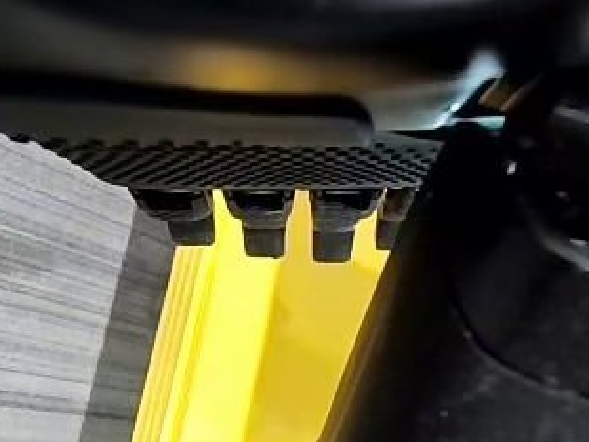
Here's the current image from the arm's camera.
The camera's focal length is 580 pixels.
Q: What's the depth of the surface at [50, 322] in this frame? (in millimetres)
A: It's about 606mm away.
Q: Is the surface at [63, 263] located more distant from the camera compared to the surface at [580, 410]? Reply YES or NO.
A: YES
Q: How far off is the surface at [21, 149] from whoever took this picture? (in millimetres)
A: 595mm or so.
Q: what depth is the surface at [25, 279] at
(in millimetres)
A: About 591mm.
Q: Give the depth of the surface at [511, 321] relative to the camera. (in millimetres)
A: That's 63mm.
